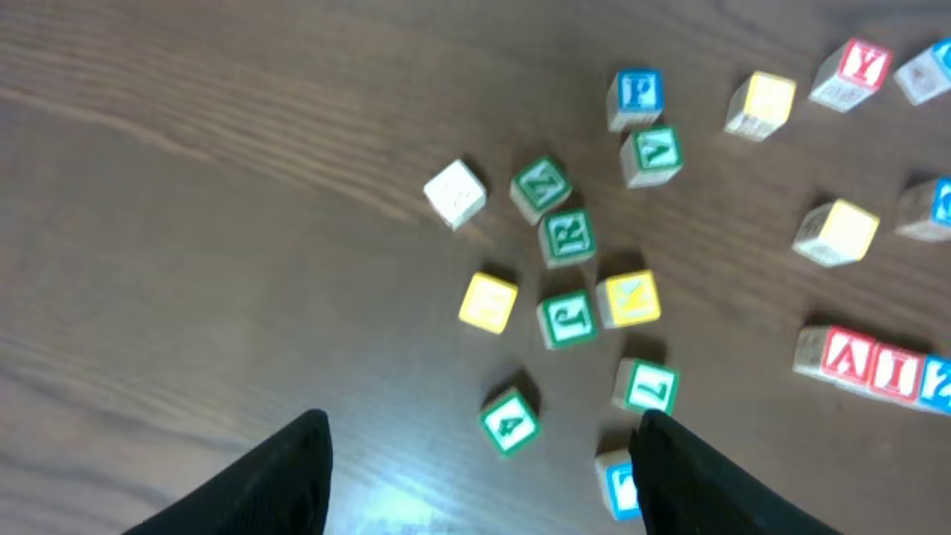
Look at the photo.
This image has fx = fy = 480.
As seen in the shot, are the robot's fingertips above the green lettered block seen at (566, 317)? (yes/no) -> No.
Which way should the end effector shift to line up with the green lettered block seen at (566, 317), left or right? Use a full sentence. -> Measured against the claw, the green lettered block seen at (566, 317) lies right.
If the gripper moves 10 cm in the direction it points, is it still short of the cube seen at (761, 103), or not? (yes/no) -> Yes
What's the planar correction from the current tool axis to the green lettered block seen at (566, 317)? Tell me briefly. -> Move the gripper 5.6 cm right and 9.0 cm down.
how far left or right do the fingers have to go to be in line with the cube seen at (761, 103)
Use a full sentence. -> Measured left/right from the fingertips, the cube seen at (761, 103) sits 19.1 cm right.
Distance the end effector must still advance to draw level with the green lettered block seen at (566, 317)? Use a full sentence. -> Along the tool axis, the green lettered block seen at (566, 317) sits beyond the tool tip by 19.0 cm.
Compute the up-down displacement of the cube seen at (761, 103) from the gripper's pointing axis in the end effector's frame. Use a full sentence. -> The gripper's vertical error to the cube seen at (761, 103), expressed in its own frame, is 3.0 cm up.
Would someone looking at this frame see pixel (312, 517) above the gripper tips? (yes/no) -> No.
